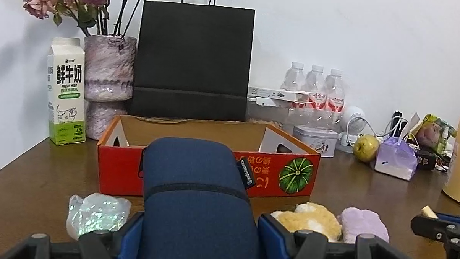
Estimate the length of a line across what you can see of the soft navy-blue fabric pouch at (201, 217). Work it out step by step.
Real size: about 5.5 cm
Opposite edges: (143, 217), (253, 217)
Apparent size = 253 - 143 = 110 px
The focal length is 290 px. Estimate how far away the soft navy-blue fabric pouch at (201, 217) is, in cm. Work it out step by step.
Depth = focal length * real size / apparent size = 290 * 5.5 / 110 = 14.5 cm
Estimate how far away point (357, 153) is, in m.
0.668
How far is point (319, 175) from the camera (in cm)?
54.1
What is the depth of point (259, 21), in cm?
71.1
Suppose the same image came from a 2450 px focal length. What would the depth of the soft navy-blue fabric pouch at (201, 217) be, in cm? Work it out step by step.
Depth = focal length * real size / apparent size = 2450 * 5.5 / 110 = 122.5 cm
